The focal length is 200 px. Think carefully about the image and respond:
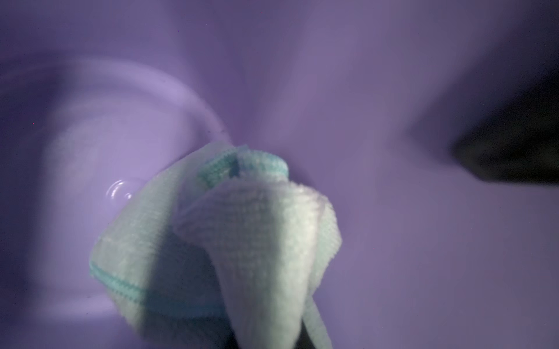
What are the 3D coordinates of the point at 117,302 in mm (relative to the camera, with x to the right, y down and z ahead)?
(-72, 57, 91)

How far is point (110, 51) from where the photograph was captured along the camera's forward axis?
11.5 cm

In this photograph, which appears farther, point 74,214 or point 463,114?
point 74,214

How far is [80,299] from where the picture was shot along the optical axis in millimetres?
122

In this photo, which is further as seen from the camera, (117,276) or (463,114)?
(117,276)

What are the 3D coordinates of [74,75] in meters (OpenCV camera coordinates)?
(-0.111, -0.051, 0.111)

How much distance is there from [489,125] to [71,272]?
20.6cm

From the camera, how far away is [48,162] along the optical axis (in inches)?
4.35

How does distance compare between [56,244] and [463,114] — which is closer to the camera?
[463,114]

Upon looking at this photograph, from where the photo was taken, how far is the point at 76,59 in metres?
0.11

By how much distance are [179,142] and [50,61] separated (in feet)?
0.24

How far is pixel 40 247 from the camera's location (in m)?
0.11

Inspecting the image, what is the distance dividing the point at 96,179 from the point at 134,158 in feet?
0.08

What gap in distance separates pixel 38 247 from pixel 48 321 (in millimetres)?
41

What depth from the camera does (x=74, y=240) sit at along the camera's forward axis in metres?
0.12

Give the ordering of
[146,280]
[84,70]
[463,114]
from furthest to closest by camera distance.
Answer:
[84,70] > [146,280] > [463,114]

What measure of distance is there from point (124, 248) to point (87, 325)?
69 millimetres

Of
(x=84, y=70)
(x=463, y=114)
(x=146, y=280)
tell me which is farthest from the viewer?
(x=84, y=70)

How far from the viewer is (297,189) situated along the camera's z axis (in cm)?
7.0

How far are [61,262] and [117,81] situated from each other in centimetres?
10.9

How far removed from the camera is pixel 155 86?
0.13 meters

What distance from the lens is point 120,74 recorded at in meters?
0.12

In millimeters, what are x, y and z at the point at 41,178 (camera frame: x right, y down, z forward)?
(-129, 4, 110)
